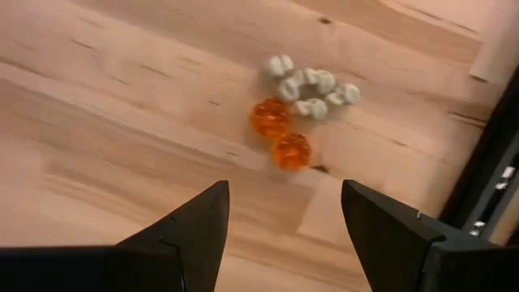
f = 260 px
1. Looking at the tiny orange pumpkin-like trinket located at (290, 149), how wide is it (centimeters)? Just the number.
2.3
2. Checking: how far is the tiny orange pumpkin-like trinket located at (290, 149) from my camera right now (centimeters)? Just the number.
15.6
